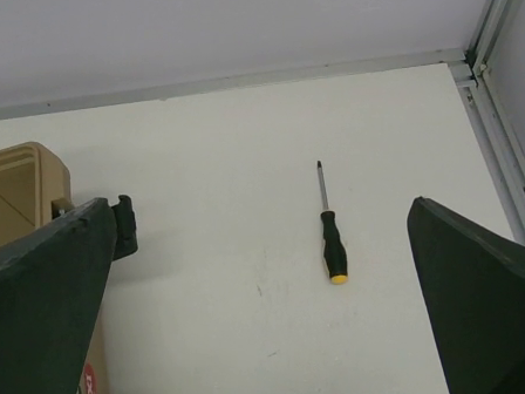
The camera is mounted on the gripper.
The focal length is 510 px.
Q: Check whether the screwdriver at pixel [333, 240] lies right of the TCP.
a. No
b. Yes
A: b.
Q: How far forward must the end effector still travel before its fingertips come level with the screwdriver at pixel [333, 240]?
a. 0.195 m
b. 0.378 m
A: a.
